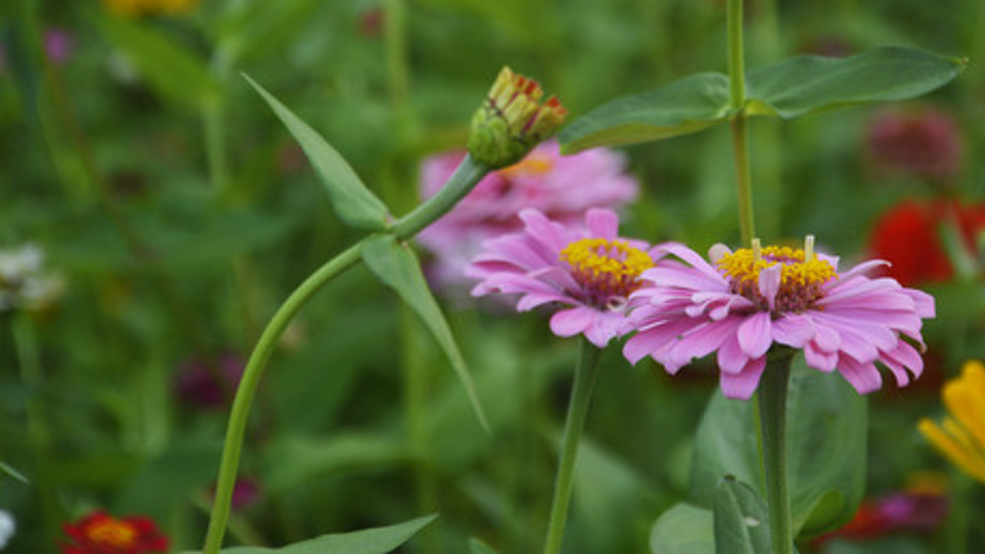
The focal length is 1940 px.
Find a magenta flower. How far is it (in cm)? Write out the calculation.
Position in the image: (777, 316)
Endpoints: (631, 305), (932, 316)
Size in pixels = √((932 − 631)² + (316 − 305)²) = 301 px
Actual size ≈ 5.9 cm
Distance from the camera = focal length × actual size / size in pixels = 1940 × 5.9 / 301 = 38.0 cm
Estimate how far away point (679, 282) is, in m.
0.382
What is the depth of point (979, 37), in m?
0.882
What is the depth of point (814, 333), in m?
0.370
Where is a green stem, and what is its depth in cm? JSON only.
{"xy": [737, 20], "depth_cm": 41.7}
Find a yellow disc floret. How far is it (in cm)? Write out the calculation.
Position in the image: (790, 275)
Endpoints: (715, 265), (835, 275)
Size in pixels = √((835 − 715)² + (275 − 265)²) = 120 px
Actual size ≈ 2.4 cm
Distance from the camera = focal length × actual size / size in pixels = 1940 × 2.4 / 120 = 38.8 cm
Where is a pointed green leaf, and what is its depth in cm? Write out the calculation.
Position in the image: (846, 80)
Endpoints: (747, 93), (964, 65)
Size in pixels = √((964 − 747)² + (93 − 65)²) = 219 px
Actual size ≈ 4.7 cm
Distance from the camera = focal length × actual size / size in pixels = 1940 × 4.7 / 219 = 41.6 cm
